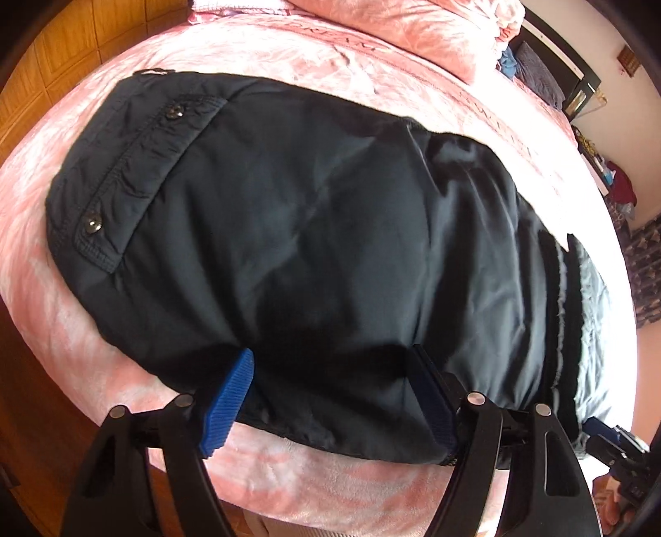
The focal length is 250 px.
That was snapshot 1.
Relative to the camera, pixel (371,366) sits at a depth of 10.9 centimetres.
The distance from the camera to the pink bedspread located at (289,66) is 23.7 centimetres.
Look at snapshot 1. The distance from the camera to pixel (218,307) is 10.3 centimetres.
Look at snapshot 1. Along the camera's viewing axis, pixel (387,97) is 24.8 centimetres out.
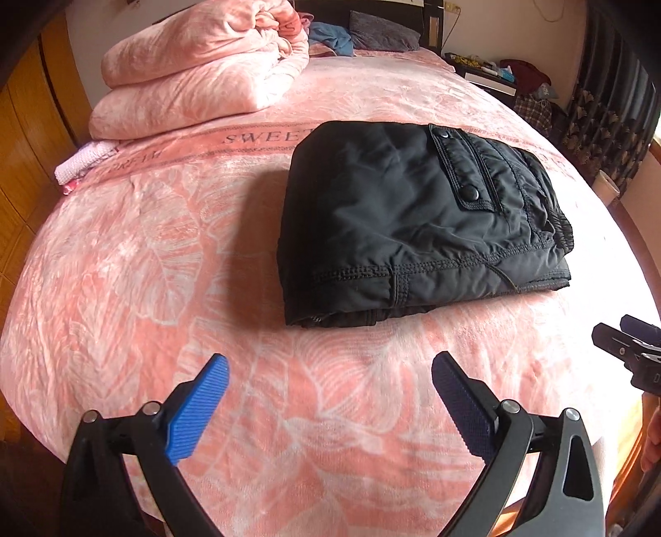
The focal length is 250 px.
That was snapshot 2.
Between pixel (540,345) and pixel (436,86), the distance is 85.0 centimetres.
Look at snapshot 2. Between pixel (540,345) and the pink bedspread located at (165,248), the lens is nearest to pixel (540,345).
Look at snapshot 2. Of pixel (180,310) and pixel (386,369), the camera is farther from pixel (180,310).
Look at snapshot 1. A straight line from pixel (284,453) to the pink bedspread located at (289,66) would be 38.9 centimetres long.
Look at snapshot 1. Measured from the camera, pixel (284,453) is 11.0 centimetres away.
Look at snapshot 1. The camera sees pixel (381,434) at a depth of 10.6 centimetres.
